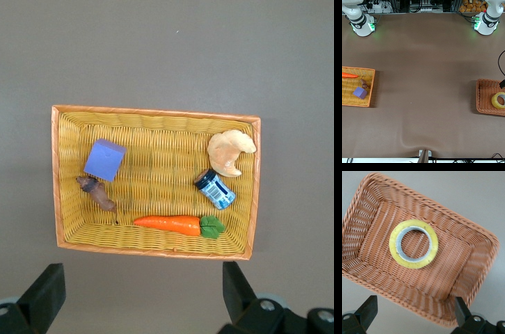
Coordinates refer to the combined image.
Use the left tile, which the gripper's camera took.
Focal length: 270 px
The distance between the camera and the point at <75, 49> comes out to 54.8 cm.
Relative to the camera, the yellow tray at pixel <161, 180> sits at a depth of 57.9 cm.
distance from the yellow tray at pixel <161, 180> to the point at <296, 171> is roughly 29.0 cm
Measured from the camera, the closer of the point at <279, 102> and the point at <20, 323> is the point at <20, 323>.
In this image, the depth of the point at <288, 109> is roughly 56.2 cm.
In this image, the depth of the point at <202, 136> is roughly 56.1 cm.
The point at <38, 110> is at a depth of 56.6 cm.
